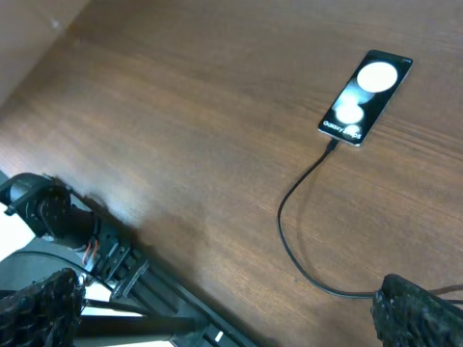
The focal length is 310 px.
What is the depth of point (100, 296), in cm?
47.9
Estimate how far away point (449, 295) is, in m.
0.343
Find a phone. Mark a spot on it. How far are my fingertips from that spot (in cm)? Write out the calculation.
Where the fingertips would meet: at (230, 287), depth ≈ 9.5 cm
Phone: at (381, 72), depth ≈ 48.1 cm
Forward = object depth − fingertip depth = 48.1 − 9.5 = 38.6 cm
Right of the fingertips ≈ 23.2 cm
Down from the fingertips ≈ -18.9 cm
Distance = √(forward² + right² + down²) = √(38.6² + 23.2² + (-18.9)²) = 48.8 cm
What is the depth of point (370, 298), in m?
0.368
